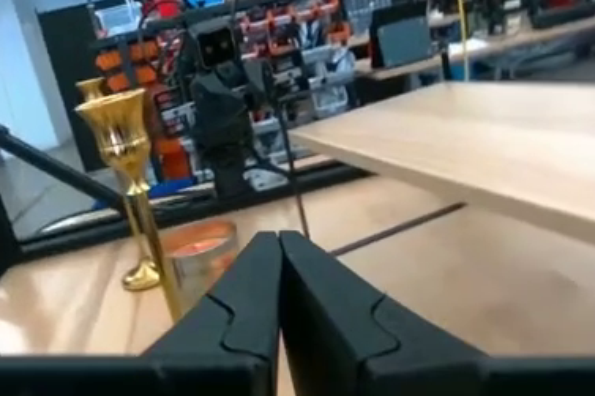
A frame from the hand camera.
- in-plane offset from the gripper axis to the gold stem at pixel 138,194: left: 5 cm, then down: 4 cm
